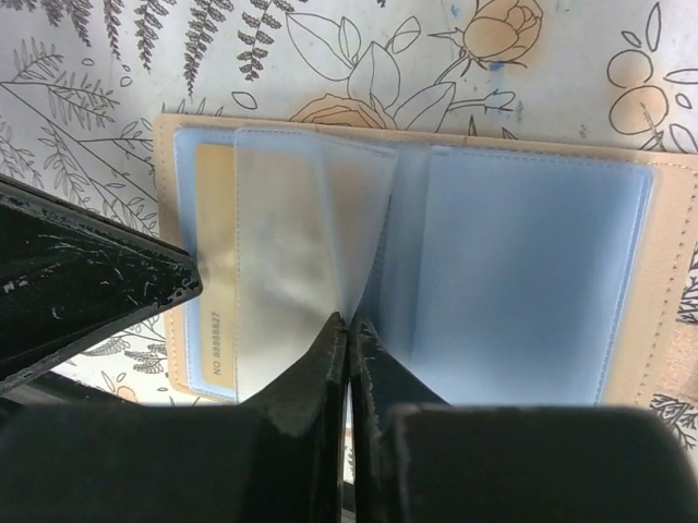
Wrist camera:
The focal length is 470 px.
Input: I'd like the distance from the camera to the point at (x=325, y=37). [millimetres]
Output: about 135 millimetres
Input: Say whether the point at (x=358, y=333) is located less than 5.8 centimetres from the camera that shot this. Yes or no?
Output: no
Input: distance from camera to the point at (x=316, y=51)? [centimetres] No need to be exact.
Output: about 14 centimetres
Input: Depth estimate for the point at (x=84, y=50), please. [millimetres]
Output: about 162 millimetres
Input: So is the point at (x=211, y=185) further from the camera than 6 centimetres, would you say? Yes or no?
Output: yes
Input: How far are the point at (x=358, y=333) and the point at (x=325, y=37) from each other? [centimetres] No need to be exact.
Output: about 8 centimetres
